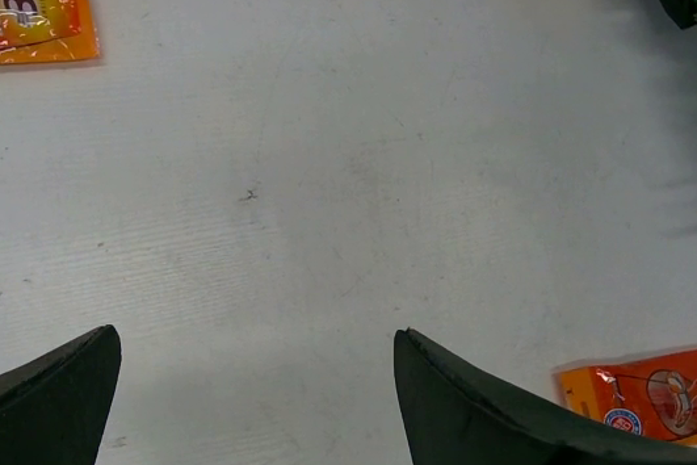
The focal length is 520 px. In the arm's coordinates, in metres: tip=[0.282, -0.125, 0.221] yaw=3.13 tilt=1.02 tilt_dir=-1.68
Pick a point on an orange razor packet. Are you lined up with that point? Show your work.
Orange razor packet: at (11, 12)
Going straight down, the gripper lands at: (222, 341)
Offset right in the image ≈ -0.143 m
Offset up in the image ≈ 0.207 m
Image right, in the arm's axes = (cos(yaw), sin(yaw)) = (cos(3.13), sin(3.13)) = (-1.000, 0.012)
Image up, in the arm's axes = (-sin(yaw), cos(yaw)) = (-0.012, -1.000)
Move = offset right × image right + offset up × image up = -0.143 × (-1.000, 0.012) + 0.207 × (-0.012, -1.000) = (0.141, -0.209) m
New position = tip + move = (0.282, -0.125) + (0.141, -0.209) = (0.423, -0.334) m
Distance to move = √(0.141² + (-0.209)²) = 0.252 m
Lined up (within 0.02 m)? 0.252 ≥ 0.02, so no
